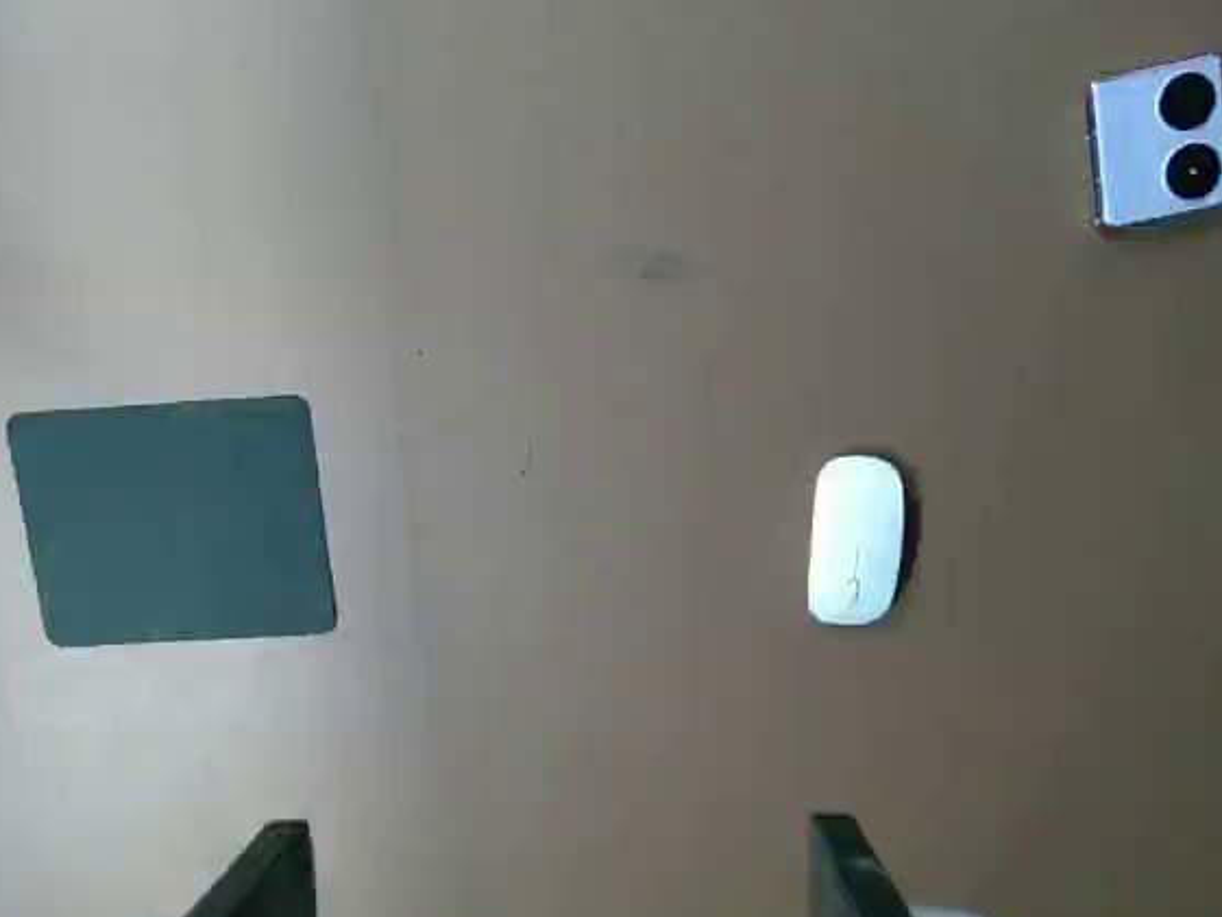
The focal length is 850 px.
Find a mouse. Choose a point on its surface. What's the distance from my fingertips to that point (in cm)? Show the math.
Where the fingertips would meet: at (568, 822), depth ~ 15.6 cm
Mouse: at (861, 491), depth ~ 53.5 cm
Ahead = object depth - fingertip depth = 53.5 - 15.6 = 37.9 cm
Right of the fingertips ~ 16.5 cm
Down from the fingertips ~ -7.7 cm
Distance = sqrt(ahead**2 + right**2 + down**2) = sqrt(37.9**2 + 16.5**2 + (-7.7)**2) = 42.0 cm
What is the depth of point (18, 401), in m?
0.562
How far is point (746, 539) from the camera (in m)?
0.563
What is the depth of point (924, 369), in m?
0.541
